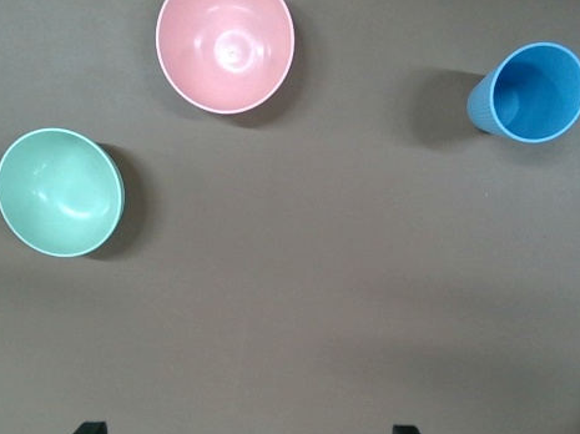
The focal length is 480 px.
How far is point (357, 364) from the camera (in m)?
0.587
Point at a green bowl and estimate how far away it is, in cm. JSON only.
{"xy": [59, 193], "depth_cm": 55.6}
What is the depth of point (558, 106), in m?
0.439
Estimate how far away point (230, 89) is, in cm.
51.1
